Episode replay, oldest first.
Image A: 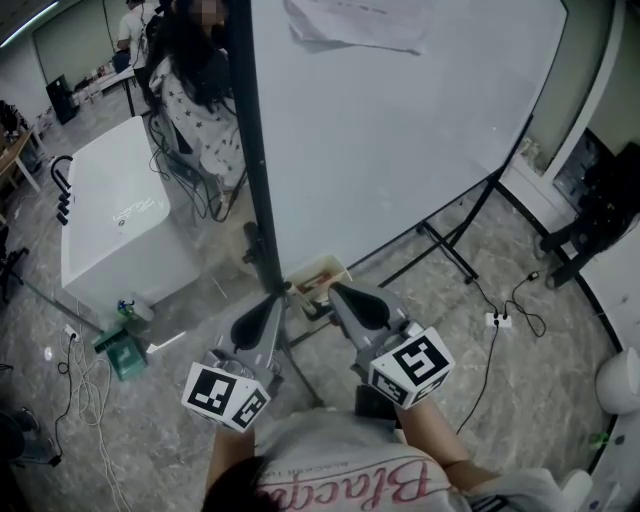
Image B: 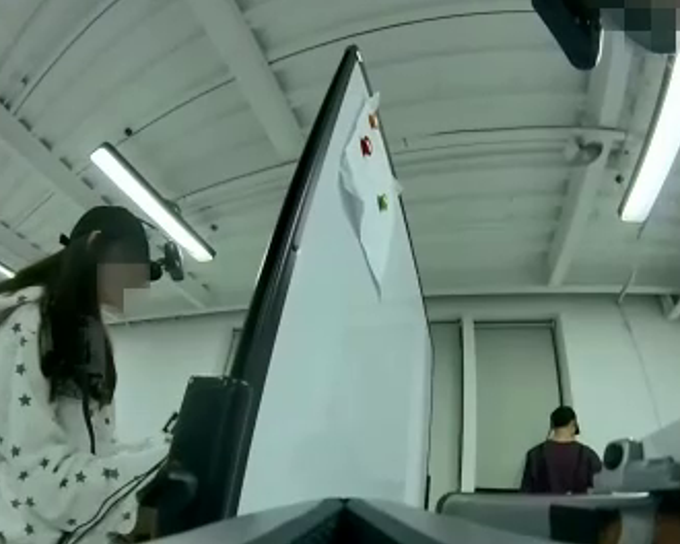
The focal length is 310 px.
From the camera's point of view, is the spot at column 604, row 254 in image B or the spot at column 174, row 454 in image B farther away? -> The spot at column 604, row 254 in image B.
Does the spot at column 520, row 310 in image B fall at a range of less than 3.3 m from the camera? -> Yes.
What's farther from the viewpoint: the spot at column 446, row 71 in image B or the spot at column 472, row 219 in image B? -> The spot at column 472, row 219 in image B.
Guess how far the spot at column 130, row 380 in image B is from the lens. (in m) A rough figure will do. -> Roughly 3.1 m.
